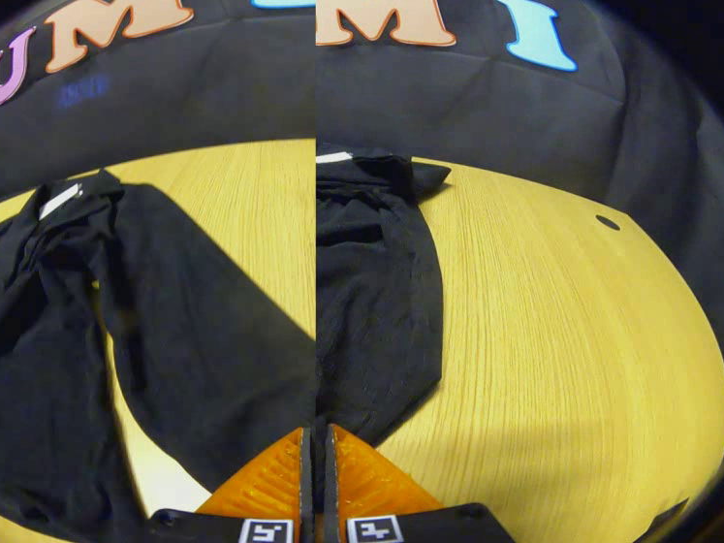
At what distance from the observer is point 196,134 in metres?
0.672

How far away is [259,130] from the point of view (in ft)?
2.312

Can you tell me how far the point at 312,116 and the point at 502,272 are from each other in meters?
0.628

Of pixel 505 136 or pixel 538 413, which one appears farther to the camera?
pixel 505 136

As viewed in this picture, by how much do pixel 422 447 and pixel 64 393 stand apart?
23.7cm

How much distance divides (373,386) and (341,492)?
115 mm

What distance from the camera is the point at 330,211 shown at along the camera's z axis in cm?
32.9

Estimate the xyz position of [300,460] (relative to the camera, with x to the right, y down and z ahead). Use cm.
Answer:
(-1.9, 7.4, 9.3)

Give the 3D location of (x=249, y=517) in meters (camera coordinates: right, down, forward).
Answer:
(-0.026, 0.071, 0.055)

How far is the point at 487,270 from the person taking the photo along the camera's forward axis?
0.323m

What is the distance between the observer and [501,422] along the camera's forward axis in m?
0.185

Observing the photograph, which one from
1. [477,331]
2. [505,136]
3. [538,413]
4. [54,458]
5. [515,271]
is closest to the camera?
[54,458]

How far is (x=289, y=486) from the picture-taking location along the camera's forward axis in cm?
7.5

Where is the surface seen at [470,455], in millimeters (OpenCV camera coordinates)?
(76, 127, 165)

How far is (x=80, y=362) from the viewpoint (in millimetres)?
143

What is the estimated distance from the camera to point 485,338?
24.4 cm

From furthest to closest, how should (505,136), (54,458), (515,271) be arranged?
(505,136)
(515,271)
(54,458)

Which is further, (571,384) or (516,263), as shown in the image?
(516,263)

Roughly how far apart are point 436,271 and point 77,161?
99.1 cm

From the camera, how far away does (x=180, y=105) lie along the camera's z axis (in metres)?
0.607

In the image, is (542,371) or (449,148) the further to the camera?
(449,148)

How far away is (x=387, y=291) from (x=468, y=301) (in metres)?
0.083

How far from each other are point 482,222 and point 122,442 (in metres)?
0.462
